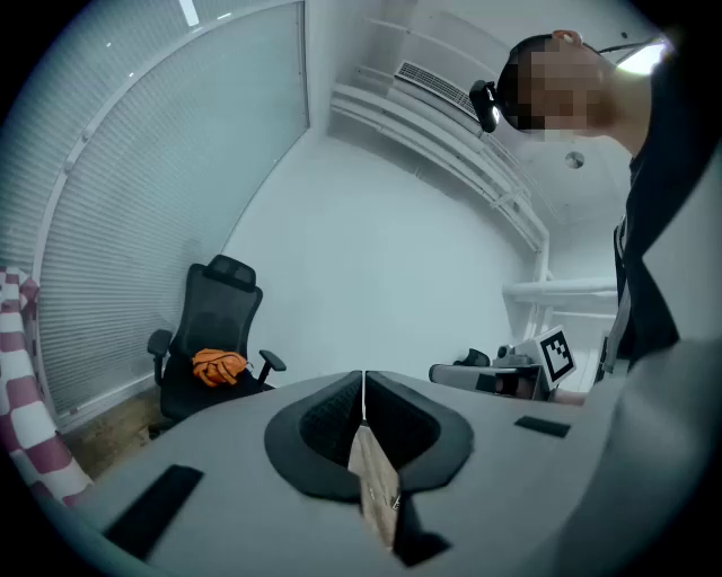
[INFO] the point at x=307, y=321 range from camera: 1.35m.
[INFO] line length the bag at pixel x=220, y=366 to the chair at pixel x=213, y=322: 0.38m.
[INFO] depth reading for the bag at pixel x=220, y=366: 0.60m.
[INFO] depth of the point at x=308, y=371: 1.34m.
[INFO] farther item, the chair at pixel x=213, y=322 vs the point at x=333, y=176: The point at x=333, y=176.
